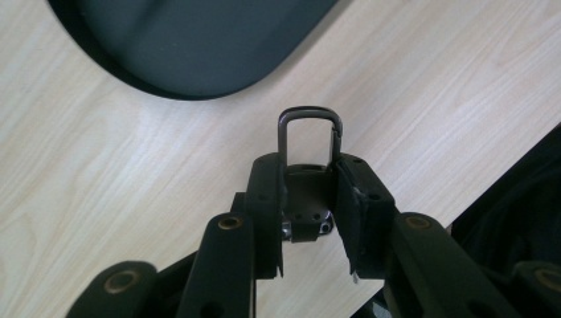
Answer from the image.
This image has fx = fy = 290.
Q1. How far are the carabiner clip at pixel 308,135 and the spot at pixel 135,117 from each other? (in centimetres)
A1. 12.1 centimeters

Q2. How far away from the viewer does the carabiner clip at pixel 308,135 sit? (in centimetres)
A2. 20.8 centimeters

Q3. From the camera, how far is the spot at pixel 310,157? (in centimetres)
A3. 21.2 centimeters

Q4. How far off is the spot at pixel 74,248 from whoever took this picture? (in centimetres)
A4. 21.7 centimeters

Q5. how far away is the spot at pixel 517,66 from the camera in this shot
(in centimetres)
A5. 20.6 centimeters

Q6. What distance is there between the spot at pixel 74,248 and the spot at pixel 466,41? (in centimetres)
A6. 32.4 centimeters

